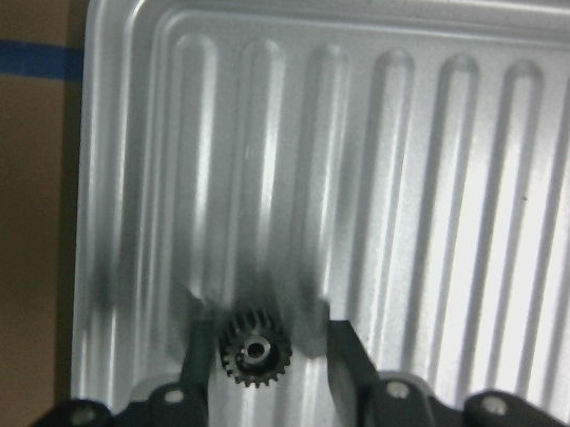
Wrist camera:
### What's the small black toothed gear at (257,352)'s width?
2.1 centimeters

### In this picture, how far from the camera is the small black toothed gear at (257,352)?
15.2 centimeters

